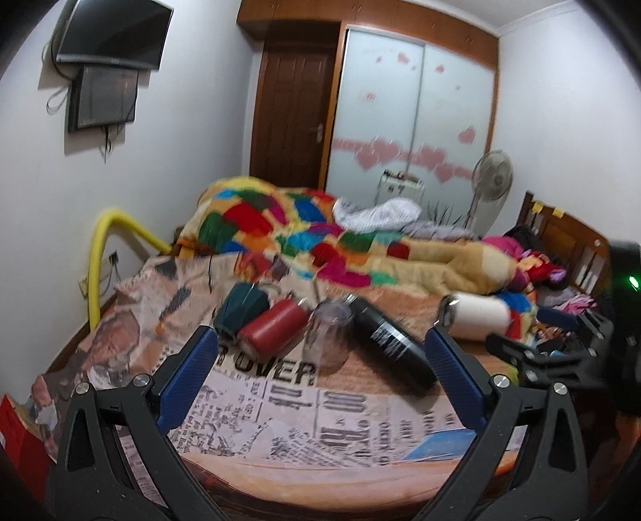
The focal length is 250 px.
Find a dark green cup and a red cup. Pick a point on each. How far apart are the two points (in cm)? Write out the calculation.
Dark green cup: at (242, 307), depth ~ 35.9 cm
Red cup: at (275, 329), depth ~ 34.5 cm
Difference in the image plane ~ 6.0 cm
Depth difference = 35.9 - 34.5 = 1.4 cm
Distance = sqrt(difference in the image plane**2 + depth difference**2) = sqrt(6.0**2 + 1.4**2) = 6.2 cm
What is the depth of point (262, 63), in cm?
214.7
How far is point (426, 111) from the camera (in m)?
1.774
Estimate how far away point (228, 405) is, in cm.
27.0
